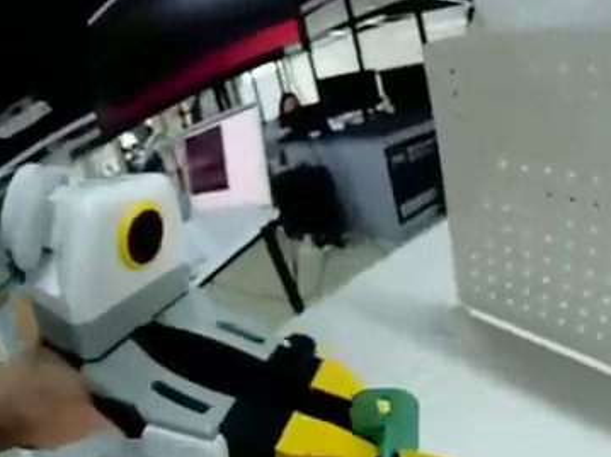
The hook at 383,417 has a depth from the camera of 11.5 cm.
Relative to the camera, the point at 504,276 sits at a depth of 38.5 cm.
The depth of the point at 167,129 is 438.5 cm.
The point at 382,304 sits 55.5 cm from the camera.
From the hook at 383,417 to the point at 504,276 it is 34.3 cm.
